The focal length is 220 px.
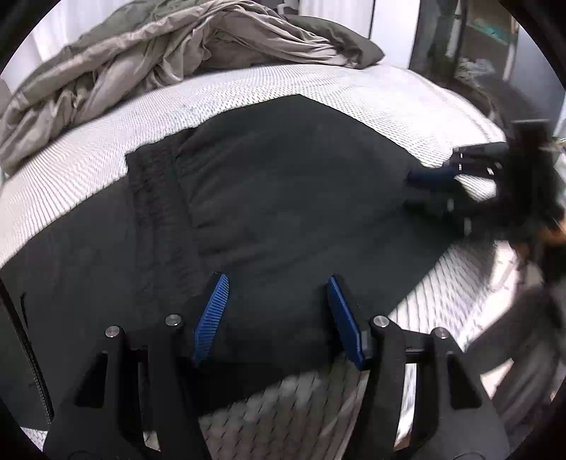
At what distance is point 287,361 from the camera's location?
0.375 ft

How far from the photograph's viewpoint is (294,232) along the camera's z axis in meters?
0.17

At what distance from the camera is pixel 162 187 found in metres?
0.18

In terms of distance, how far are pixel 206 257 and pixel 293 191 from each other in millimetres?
95

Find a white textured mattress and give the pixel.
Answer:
(107, 148)

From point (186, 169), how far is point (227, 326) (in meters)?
0.15

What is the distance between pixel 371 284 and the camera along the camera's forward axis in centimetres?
14.9

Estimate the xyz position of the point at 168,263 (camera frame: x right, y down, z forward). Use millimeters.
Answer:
(-83, 31, 150)

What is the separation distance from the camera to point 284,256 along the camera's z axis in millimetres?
158

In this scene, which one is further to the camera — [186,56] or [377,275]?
[186,56]

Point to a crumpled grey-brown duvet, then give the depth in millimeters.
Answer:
(149, 60), 406 millimeters

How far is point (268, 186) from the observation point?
7.66 inches

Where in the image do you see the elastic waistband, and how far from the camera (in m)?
(156,191), 0.181 m

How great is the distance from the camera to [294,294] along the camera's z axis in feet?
0.46

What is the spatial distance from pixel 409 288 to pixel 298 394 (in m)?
0.11

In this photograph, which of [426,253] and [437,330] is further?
[426,253]

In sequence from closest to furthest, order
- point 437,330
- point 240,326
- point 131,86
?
point 437,330
point 240,326
point 131,86

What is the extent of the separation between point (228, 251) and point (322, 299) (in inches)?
2.97

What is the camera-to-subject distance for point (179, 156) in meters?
0.20

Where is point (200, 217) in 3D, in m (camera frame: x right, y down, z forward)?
(-0.063, -0.005, 0.172)
